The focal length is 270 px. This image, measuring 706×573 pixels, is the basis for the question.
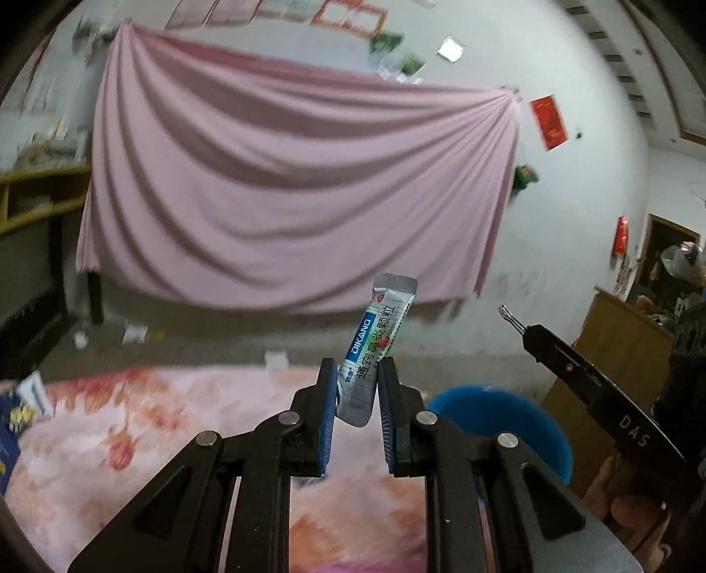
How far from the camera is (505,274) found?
134.7cm

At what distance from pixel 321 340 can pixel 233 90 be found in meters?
1.091

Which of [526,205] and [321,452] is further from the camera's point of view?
[526,205]

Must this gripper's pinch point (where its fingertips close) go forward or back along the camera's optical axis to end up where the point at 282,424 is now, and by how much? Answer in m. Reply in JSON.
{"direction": "back", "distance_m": 0.056}

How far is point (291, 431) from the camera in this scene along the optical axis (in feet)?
0.239

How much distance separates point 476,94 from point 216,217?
1228 mm

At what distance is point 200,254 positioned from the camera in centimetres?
82.3

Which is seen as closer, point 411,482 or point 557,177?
point 411,482

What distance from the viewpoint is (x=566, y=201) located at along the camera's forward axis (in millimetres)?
1278

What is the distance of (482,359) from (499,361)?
150 mm

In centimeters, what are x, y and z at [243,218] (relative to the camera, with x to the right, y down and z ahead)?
(-38.3, -27.4, 85.9)

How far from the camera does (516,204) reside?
1.191m

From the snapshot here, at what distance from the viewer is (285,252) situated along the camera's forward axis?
942mm

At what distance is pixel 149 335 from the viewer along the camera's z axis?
913 millimetres

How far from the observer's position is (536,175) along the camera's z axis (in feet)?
3.412

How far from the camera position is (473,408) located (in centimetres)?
42.7

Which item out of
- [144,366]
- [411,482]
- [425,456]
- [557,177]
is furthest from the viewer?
[557,177]

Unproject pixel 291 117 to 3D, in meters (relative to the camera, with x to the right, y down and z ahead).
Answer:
(-0.215, -0.622, 0.768)

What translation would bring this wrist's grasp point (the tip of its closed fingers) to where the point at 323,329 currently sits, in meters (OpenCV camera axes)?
(-0.137, 0.105, 1.056)

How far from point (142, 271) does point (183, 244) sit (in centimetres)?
19.5

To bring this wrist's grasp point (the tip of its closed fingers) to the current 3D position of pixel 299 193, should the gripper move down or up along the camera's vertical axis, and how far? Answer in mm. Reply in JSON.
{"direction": "up", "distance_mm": 402}

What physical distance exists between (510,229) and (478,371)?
80.3cm

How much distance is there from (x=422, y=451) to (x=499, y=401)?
1.484 feet

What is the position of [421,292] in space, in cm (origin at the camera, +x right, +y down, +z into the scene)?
(29.1, -2.3, 115.0)

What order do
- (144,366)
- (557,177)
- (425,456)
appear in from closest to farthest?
(425,456), (144,366), (557,177)

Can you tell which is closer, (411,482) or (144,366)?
(411,482)

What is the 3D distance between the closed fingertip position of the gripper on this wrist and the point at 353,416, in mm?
29
